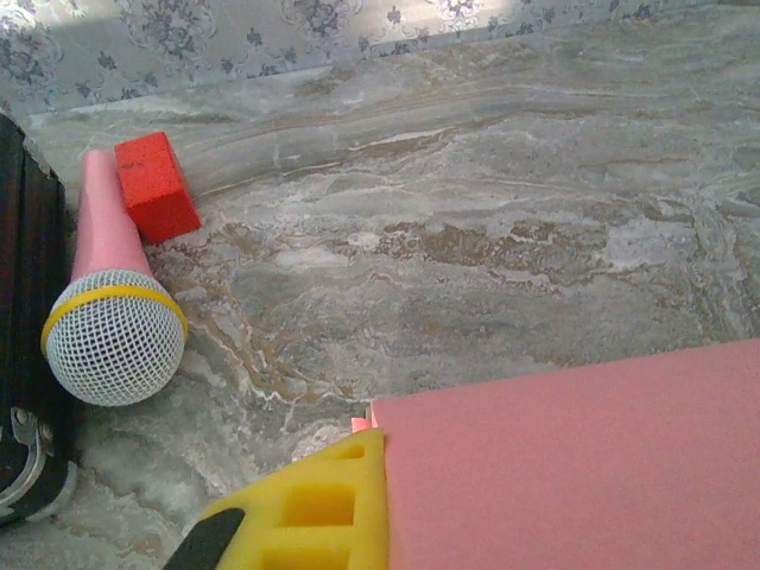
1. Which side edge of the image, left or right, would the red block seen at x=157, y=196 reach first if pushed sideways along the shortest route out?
left
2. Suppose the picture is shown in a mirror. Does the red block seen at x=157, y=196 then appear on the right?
yes
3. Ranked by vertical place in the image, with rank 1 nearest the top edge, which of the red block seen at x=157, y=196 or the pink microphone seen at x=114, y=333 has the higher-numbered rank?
the pink microphone
